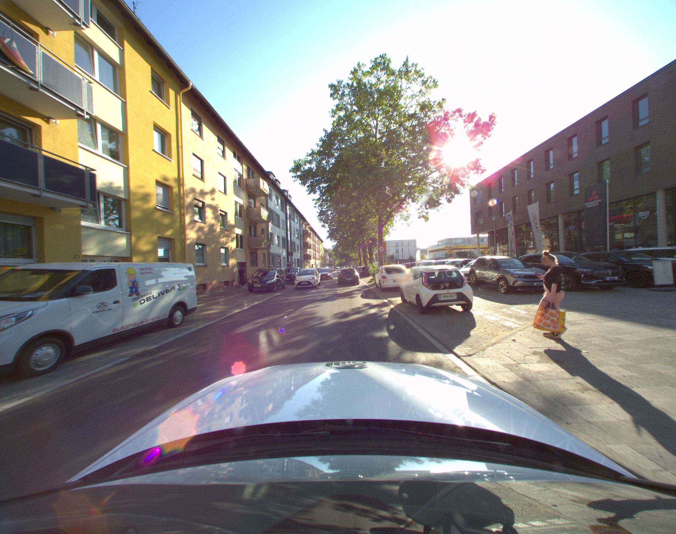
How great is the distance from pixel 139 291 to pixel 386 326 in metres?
6.19

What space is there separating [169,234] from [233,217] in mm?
8399

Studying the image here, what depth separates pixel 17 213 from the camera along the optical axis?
23.4 ft

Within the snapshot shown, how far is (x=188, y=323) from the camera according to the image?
27.0 feet

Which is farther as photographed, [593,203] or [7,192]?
[593,203]

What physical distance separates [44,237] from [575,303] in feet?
54.8

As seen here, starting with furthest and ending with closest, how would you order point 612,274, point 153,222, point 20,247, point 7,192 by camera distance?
1. point 153,222
2. point 612,274
3. point 20,247
4. point 7,192

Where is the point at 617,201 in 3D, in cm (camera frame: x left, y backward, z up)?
(-2133, -1961, 487)

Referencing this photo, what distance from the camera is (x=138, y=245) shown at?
11285 mm

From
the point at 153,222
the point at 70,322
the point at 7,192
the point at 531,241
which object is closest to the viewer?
the point at 70,322

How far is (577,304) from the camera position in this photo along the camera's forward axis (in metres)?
7.78

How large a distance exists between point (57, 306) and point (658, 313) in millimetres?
12977

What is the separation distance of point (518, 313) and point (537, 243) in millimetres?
19150

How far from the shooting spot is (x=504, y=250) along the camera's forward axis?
1322 inches

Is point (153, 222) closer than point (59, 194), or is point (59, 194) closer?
point (59, 194)

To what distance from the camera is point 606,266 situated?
10.2 meters

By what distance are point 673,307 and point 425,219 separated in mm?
17387

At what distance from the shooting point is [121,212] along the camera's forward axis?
10.9 metres

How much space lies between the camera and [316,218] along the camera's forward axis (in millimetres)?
32921

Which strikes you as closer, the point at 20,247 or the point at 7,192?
the point at 7,192

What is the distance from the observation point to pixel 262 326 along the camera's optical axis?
7166 mm

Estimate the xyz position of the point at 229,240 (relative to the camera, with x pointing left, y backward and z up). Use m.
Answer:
(9.13, -20.41, 2.02)

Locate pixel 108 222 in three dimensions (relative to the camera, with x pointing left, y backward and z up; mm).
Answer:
(9518, -10260, 1745)
